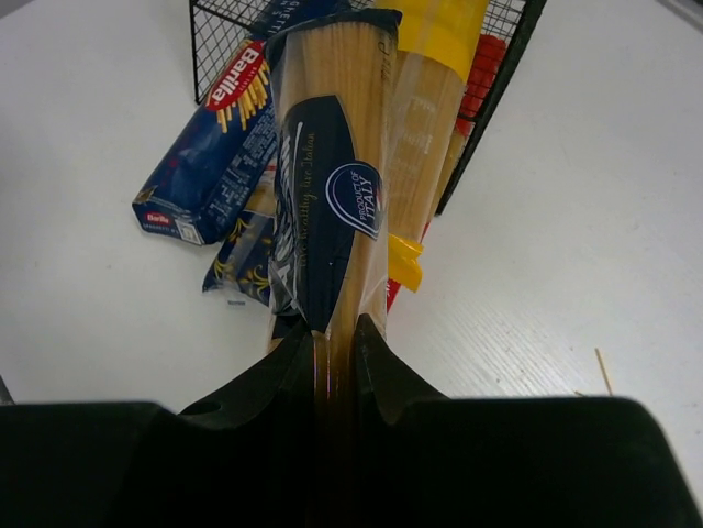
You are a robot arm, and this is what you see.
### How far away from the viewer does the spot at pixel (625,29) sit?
about 42.8 centimeters

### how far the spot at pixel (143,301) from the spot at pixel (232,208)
about 10.7 centimeters

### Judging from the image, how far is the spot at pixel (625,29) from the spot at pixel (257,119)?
about 37.5 centimeters

